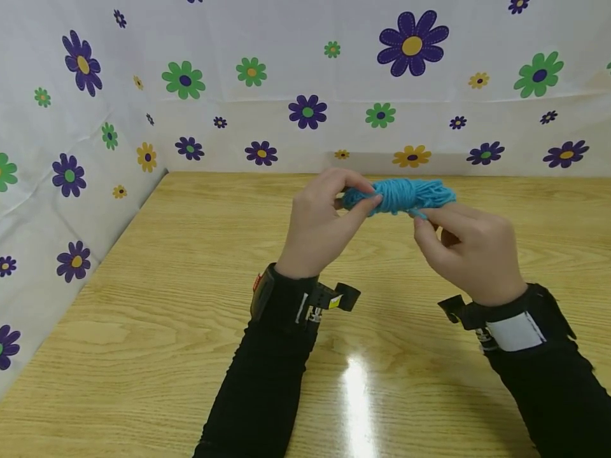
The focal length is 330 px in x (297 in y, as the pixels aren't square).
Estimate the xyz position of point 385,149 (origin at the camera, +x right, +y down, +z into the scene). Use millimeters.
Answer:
(155, -171, 629)

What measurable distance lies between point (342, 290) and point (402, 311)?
0.163 metres

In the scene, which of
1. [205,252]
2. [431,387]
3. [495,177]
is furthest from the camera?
[495,177]

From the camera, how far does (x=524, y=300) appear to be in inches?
10.89

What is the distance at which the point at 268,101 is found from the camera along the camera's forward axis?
58.8cm

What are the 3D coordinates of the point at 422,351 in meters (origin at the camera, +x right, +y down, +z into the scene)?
(0.148, 0.172, 0.414)

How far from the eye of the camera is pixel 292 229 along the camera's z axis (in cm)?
30.1

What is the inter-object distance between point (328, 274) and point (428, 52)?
40.5 cm

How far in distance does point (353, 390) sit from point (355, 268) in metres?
0.195

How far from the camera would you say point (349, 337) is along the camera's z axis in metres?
0.429

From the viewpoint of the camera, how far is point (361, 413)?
362mm

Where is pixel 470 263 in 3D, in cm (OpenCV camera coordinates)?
(13.9, 3.2, 27.7)

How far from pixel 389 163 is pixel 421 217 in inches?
15.19

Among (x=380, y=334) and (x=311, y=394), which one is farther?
(x=380, y=334)

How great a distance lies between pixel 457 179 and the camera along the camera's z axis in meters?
0.690

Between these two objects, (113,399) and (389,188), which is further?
(113,399)

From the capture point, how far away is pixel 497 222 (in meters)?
0.269

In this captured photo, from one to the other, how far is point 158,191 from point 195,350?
16.52 inches

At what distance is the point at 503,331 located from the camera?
0.905ft

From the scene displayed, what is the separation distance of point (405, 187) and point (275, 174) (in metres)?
0.434

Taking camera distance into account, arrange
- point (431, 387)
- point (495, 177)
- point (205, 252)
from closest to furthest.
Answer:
point (431, 387), point (205, 252), point (495, 177)

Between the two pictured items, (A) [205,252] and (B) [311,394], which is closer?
(B) [311,394]

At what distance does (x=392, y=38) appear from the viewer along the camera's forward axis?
48.5cm
